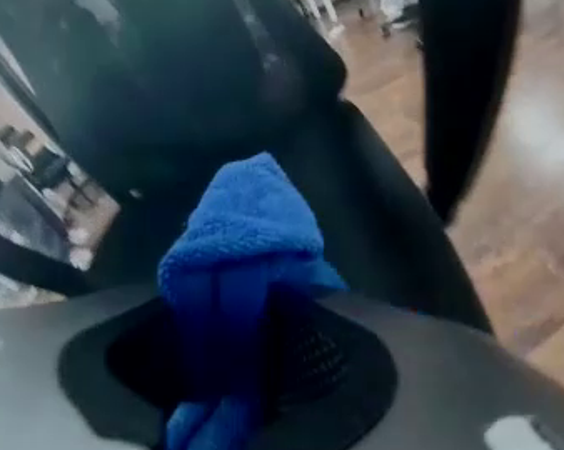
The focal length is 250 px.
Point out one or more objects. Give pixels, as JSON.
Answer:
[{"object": "bunched cloth", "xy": [244, 235]}]

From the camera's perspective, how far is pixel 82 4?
185mm

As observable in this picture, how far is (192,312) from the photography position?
3.24 inches

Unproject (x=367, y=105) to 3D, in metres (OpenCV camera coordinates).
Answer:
(0.426, -0.539, 1.101)

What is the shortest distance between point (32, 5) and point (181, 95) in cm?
29.3

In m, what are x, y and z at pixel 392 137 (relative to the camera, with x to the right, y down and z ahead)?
(0.447, -0.322, 0.942)

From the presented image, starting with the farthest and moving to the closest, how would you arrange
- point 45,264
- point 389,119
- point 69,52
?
point 389,119 > point 45,264 > point 69,52

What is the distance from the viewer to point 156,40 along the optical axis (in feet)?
0.790

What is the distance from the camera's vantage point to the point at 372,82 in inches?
45.99

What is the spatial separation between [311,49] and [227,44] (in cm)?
11.4

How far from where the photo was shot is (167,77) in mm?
278

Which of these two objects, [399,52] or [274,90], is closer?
[274,90]

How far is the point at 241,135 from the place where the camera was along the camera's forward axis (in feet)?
1.176

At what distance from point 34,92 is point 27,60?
0.057 meters

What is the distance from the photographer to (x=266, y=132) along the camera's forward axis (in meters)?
0.362

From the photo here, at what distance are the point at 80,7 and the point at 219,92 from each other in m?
0.241

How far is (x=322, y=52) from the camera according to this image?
291 millimetres
